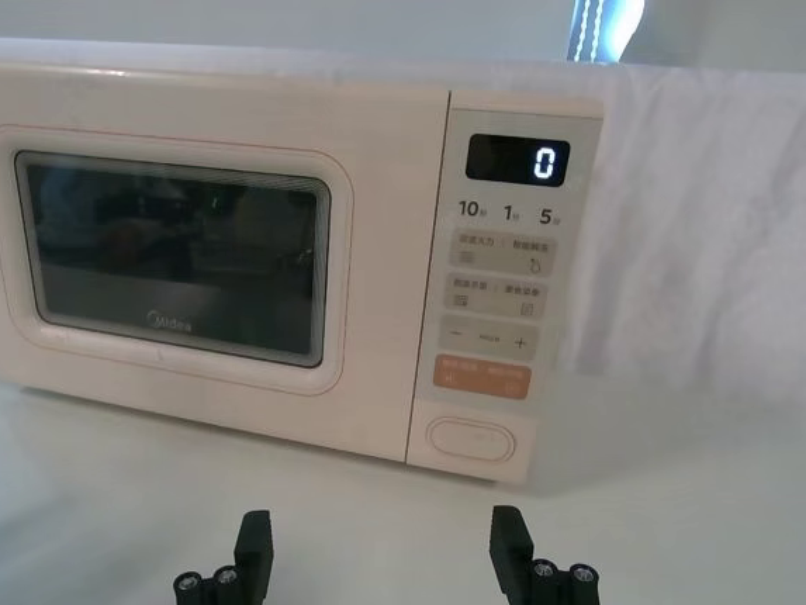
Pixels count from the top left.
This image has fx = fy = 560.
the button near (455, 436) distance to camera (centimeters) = 37
